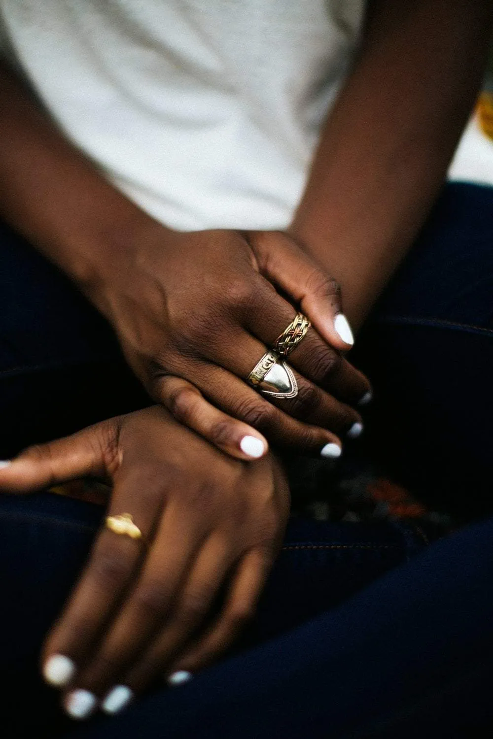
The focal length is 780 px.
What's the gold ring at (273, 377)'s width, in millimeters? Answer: About 24 mm, judging by the image.
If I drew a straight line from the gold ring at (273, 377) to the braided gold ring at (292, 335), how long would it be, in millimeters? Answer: Around 21 mm, point to point.
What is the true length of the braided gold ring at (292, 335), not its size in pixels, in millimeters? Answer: Looks like 21 mm.
